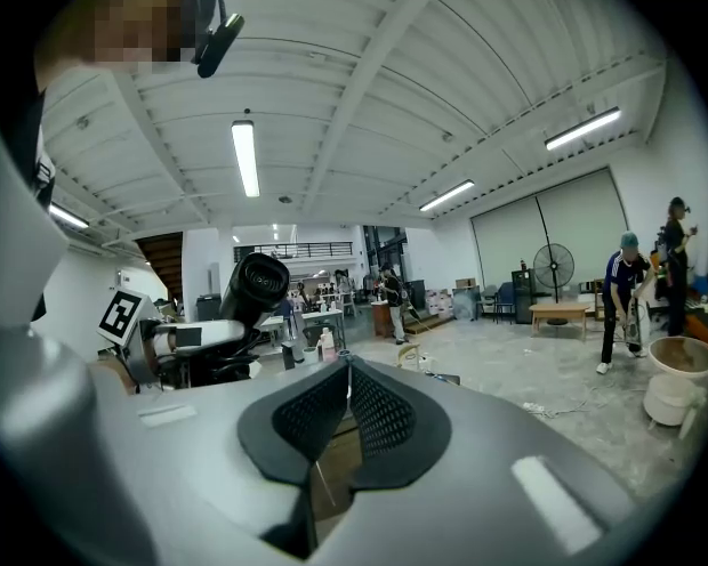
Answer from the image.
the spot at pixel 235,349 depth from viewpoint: 0.15 meters
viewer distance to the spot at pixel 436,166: 2.27 meters
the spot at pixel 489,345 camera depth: 2.31 meters
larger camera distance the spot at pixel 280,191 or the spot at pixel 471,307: the spot at pixel 471,307
